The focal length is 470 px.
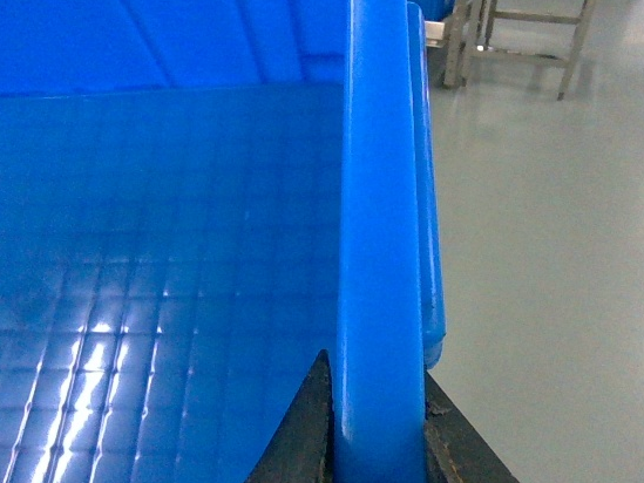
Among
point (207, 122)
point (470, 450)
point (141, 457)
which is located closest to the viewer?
point (470, 450)

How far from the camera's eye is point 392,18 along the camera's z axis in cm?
12.1

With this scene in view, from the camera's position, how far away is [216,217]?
11.32 inches

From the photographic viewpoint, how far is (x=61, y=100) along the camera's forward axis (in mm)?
332

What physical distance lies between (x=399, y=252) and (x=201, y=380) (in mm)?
185

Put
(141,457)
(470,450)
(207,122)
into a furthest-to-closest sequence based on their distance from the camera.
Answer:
(207,122) > (141,457) > (470,450)

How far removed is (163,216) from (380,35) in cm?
21.0

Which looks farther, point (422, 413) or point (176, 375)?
point (176, 375)

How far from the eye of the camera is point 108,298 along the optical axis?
0.901ft

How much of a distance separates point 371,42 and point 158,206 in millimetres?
212

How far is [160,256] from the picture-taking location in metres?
0.282

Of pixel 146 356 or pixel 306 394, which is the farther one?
pixel 146 356

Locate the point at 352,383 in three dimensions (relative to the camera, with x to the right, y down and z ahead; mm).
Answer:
(5, 24, 79)

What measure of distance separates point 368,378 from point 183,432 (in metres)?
0.187

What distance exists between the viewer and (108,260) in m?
0.285

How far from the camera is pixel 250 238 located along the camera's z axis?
0.279m

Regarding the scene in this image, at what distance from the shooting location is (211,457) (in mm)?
236

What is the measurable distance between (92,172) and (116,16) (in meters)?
0.098

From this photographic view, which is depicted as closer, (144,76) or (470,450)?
(470,450)

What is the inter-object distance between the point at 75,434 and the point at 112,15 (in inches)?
9.32

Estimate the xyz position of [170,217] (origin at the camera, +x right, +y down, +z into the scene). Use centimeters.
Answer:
(-9.3, -1.5, 29.1)

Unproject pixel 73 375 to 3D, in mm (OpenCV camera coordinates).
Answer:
(-136, 74, 255)

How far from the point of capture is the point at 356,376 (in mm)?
80
